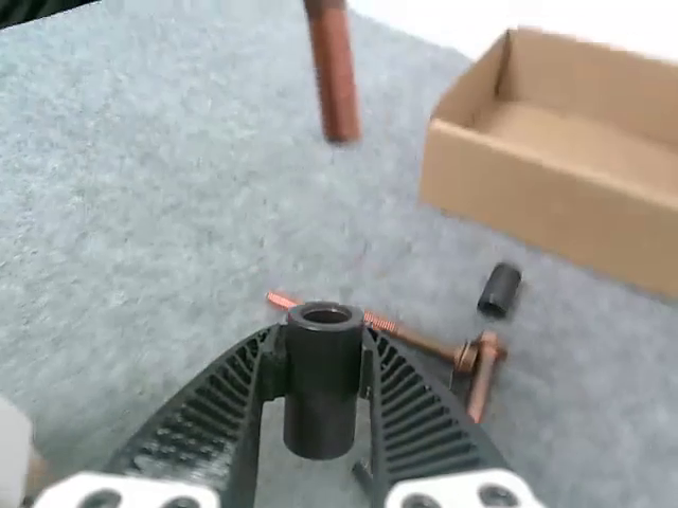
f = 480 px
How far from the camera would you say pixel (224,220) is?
0.342 m.

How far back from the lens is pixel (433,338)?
0.284 m.

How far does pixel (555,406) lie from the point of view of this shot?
0.259 m.

